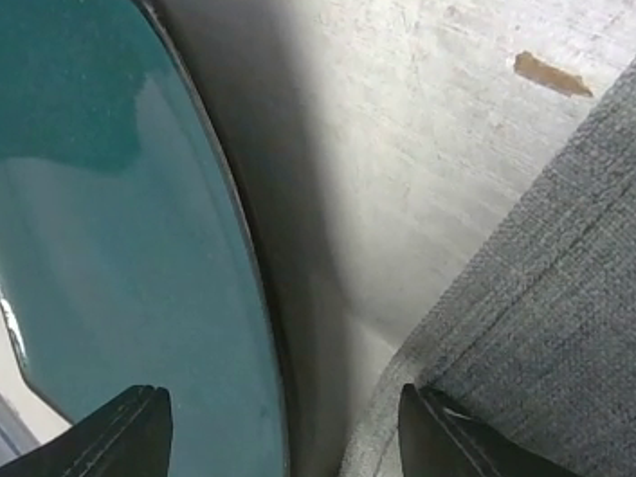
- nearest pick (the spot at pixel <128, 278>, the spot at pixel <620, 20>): The spot at pixel <620, 20>.
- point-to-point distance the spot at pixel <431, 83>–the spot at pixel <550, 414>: 6.1 centimeters.
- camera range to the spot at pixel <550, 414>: 12.4 centimeters.
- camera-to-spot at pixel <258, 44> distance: 14.4 centimeters.
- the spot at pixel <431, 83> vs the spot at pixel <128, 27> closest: The spot at pixel <431, 83>.
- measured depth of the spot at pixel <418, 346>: 14.2 centimeters.
